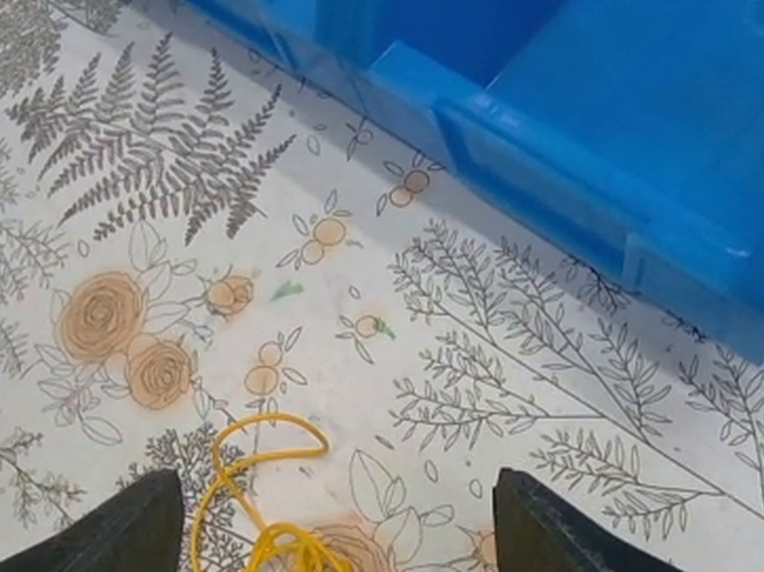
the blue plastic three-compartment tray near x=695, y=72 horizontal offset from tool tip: Right 4.7 inches
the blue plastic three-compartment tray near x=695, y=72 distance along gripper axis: 7.0 inches
